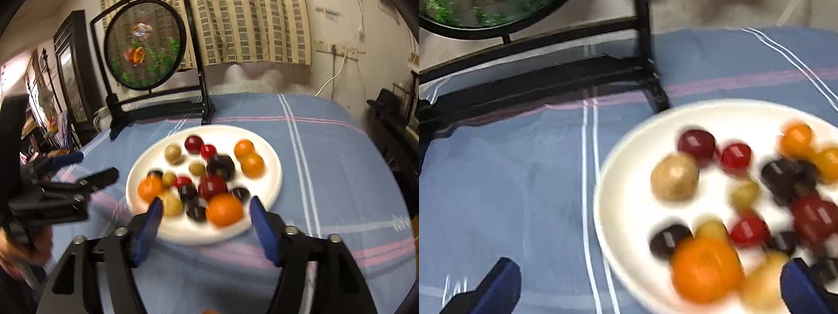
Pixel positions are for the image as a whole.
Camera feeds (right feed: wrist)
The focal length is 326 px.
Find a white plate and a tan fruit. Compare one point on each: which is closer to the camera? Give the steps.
White plate: pixel (621, 155), depth ≈ 28.5 cm
Tan fruit: pixel (675, 177), depth ≈ 25.7 cm
Depths: 25.7 < 28.5
Answer: tan fruit
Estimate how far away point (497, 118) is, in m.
0.414
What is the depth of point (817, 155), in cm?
26.4
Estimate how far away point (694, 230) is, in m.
0.224
